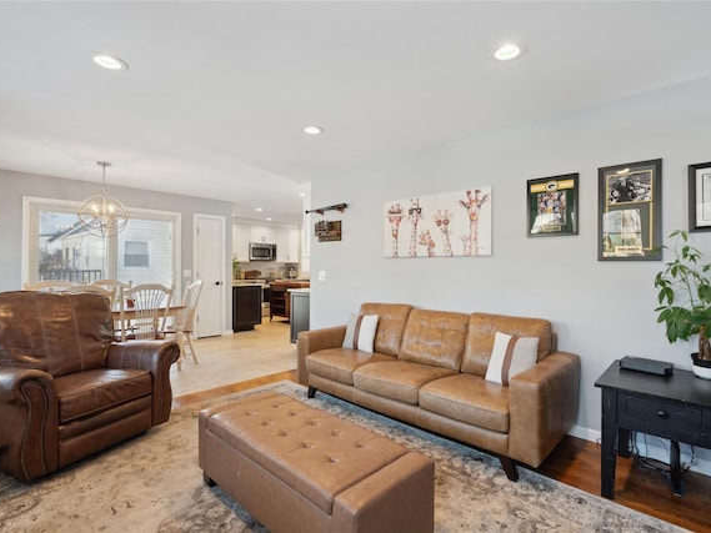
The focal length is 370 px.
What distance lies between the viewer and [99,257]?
551 cm

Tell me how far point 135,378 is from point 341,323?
2186 millimetres

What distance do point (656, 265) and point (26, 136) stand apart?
519 centimetres

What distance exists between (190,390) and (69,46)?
297 centimetres

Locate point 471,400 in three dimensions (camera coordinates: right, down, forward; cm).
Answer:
(71, 82, 223)

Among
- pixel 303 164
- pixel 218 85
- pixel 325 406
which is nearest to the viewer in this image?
pixel 218 85

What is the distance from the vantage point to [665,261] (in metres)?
2.25

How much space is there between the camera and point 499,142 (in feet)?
9.95

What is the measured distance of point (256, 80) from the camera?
2.35 meters

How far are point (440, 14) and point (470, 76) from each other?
0.62 metres

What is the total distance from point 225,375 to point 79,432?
6.68 ft

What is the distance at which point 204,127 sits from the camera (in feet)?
10.3

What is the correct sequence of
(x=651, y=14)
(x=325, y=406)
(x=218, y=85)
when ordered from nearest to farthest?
(x=651, y=14)
(x=218, y=85)
(x=325, y=406)

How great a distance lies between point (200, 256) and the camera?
6.45 metres

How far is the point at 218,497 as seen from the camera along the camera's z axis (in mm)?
1997

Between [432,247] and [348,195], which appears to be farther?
[348,195]

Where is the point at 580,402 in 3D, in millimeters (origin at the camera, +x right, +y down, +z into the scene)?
(1607, 970, 2566)

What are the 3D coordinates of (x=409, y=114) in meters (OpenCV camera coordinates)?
(0.41, -1.16, 2.79)

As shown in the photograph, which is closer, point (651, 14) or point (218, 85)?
point (651, 14)

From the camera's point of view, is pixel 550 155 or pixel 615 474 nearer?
pixel 615 474

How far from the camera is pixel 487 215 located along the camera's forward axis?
3080mm

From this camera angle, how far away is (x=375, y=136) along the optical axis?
3263 mm

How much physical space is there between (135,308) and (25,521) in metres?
2.56
